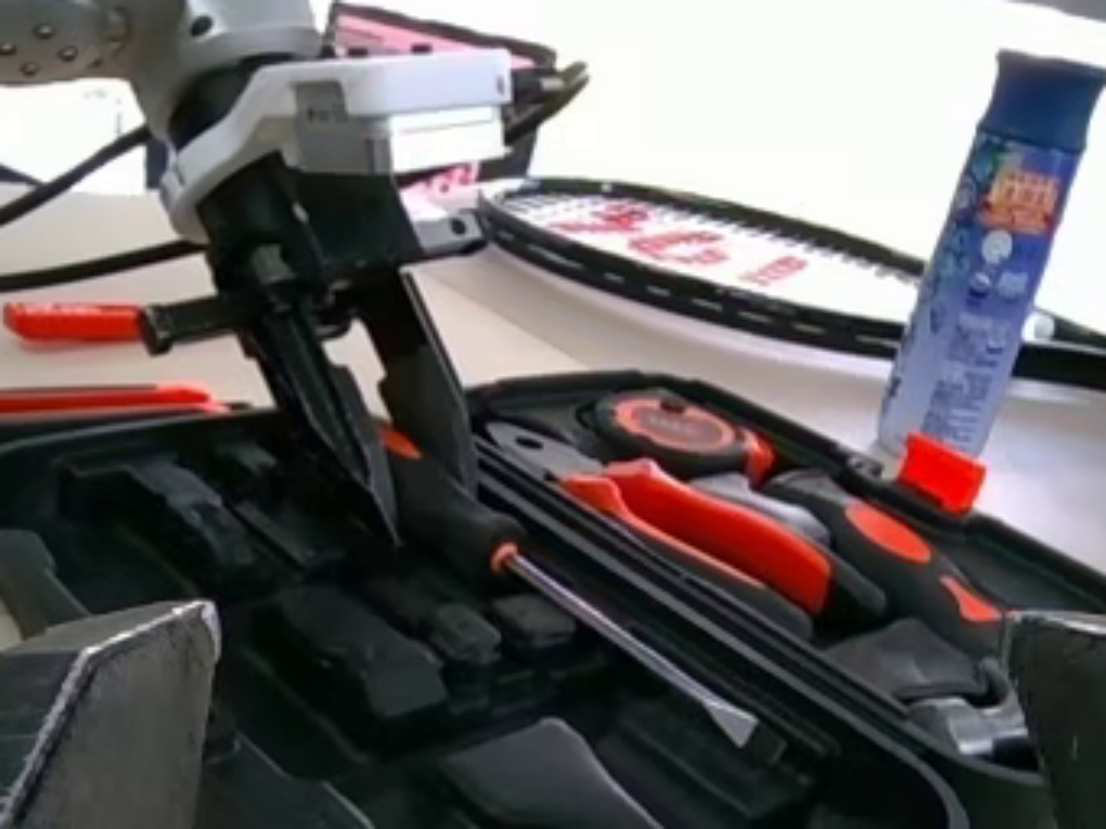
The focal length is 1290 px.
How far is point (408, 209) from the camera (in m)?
0.336
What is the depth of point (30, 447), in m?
0.337
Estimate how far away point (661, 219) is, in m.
0.774
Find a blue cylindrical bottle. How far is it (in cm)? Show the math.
Pixel: (987, 264)
Edge pixels: (942, 240), (1038, 272)
Size in pixels = √((1038 - 942)² + (272 - 240)²) = 101 px
True size ≈ 3.9 cm
Depth = focal length × true size / size in pixels = 1290 × 3.9 / 101 = 49.8 cm
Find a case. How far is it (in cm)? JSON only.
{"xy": [447, 778], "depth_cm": 26.7}
